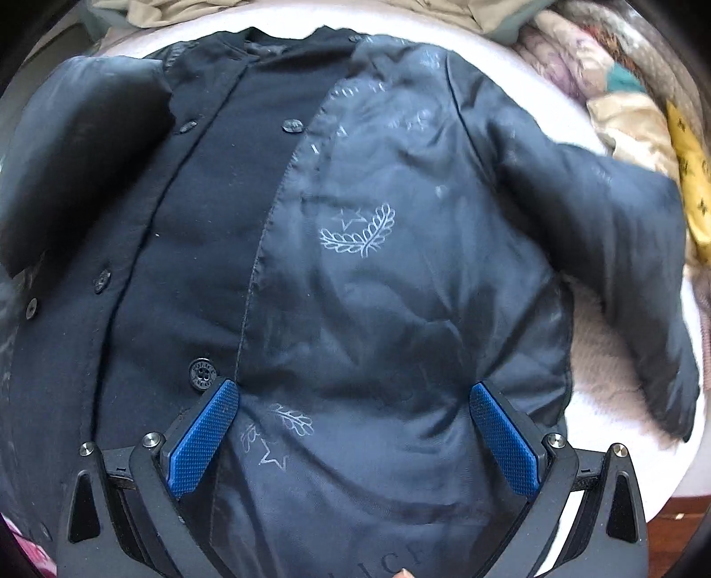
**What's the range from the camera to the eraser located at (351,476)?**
The camera can't see the eraser from here.

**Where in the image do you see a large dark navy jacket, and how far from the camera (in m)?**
(338,249), 0.109 m

